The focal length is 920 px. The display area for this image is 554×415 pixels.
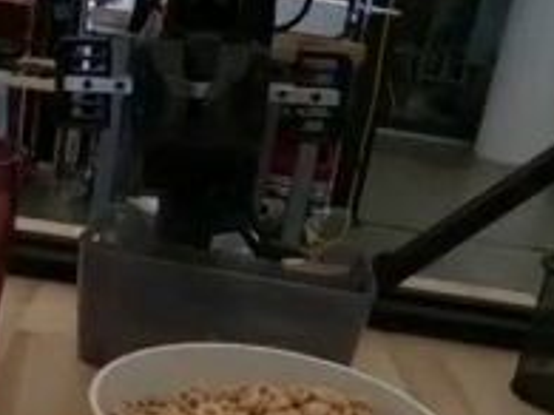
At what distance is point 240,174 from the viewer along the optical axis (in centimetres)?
58.8

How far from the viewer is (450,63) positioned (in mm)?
5597

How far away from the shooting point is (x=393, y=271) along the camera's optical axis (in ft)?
2.583

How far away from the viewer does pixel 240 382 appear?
1.469 feet

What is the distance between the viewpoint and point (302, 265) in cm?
60.7

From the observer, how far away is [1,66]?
9.894ft

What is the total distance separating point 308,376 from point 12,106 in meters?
2.872

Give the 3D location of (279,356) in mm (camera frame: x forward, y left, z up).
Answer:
(454, -1, -74)

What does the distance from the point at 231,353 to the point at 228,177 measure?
0.540 ft

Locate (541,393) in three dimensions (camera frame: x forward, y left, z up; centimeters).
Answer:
(69.2, -19.1, -13.8)

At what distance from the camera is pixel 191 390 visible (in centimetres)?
41.1

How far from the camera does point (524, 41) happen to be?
5626 mm

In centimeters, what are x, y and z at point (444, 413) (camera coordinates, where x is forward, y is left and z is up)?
(64.0, -11.4, -14.2)

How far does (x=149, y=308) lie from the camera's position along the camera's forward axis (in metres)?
0.578

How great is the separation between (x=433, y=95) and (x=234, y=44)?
5140 mm

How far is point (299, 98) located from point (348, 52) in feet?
0.130
